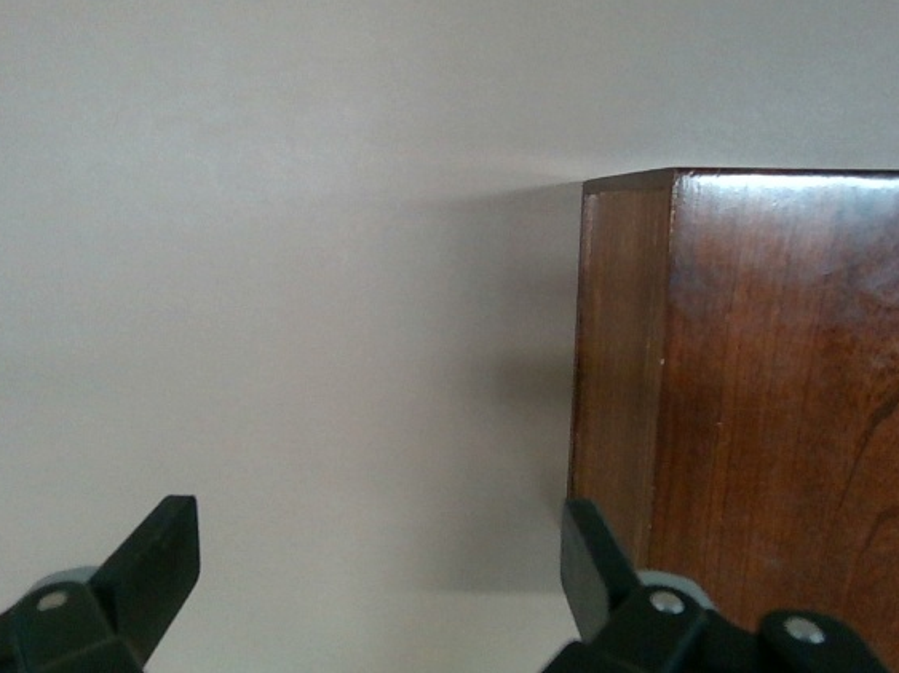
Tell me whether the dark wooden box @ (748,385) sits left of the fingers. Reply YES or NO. NO
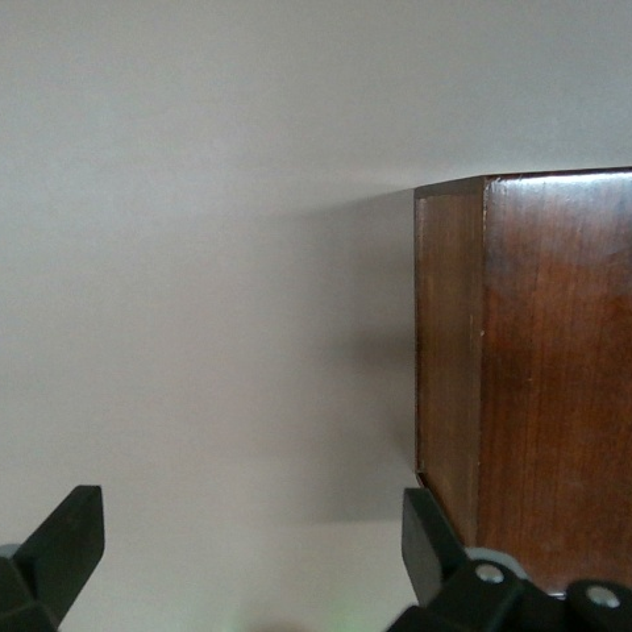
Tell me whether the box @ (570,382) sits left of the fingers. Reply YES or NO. NO
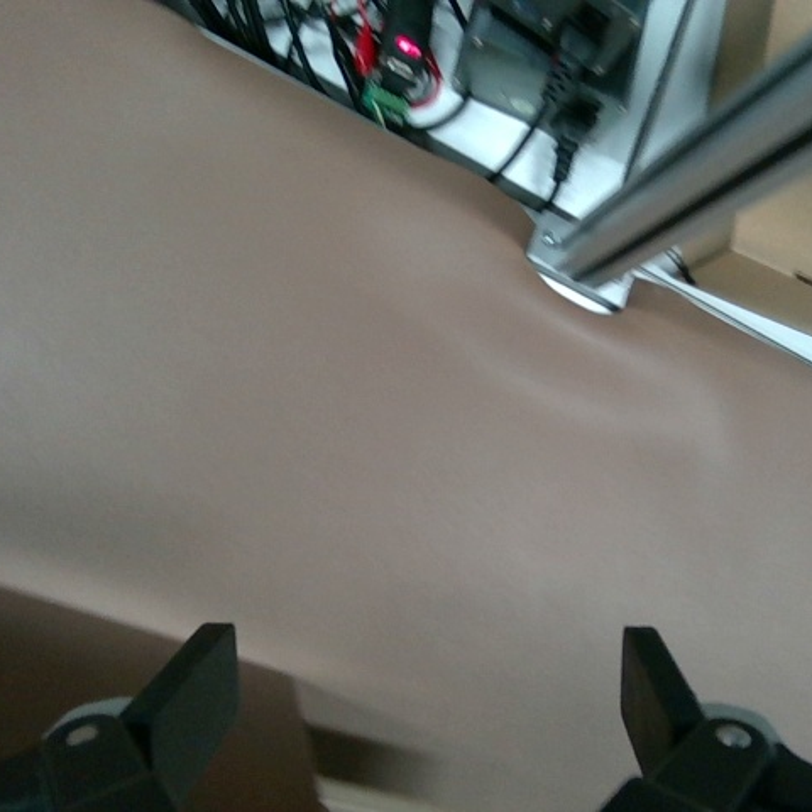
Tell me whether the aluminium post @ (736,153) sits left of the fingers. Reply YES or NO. NO
